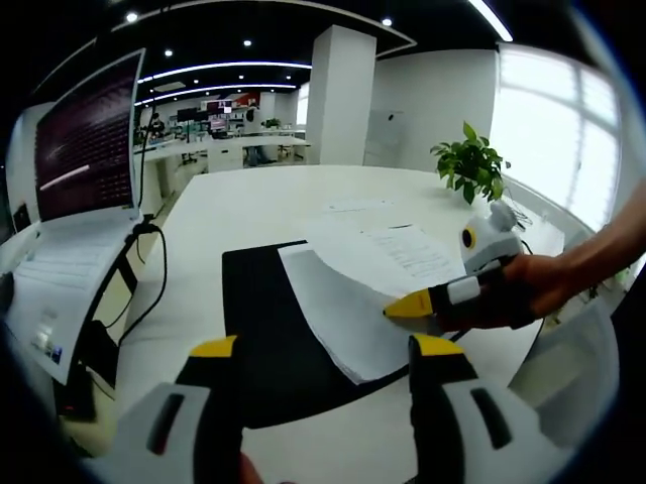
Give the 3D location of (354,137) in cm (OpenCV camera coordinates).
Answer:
(43.6, -155.5, 288.6)

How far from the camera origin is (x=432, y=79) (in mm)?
2084

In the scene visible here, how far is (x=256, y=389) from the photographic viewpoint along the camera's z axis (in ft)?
0.60

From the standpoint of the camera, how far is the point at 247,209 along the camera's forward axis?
0.57m

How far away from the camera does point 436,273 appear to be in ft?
1.21

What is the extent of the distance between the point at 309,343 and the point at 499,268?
238 millimetres

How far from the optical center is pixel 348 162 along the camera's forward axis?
308.9 centimetres

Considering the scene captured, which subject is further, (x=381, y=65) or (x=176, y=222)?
(x=381, y=65)

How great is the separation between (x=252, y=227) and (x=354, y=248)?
0.24 m

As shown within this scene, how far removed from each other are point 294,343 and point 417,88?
3.53 metres

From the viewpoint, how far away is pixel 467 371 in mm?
62

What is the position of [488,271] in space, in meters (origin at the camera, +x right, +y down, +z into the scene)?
(0.166, 0.031, 0.170)

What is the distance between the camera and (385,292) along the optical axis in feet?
1.06

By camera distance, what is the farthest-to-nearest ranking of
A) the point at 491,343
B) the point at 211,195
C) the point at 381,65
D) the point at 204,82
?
the point at 204,82 → the point at 381,65 → the point at 211,195 → the point at 491,343

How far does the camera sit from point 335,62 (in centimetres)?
208.1

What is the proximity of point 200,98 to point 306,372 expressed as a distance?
7459 mm

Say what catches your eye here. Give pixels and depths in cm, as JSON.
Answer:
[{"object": "page", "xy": [343, 303], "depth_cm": 30.5}, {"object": "black cover", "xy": [262, 333], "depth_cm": 24.9}]

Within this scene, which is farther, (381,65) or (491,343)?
(381,65)
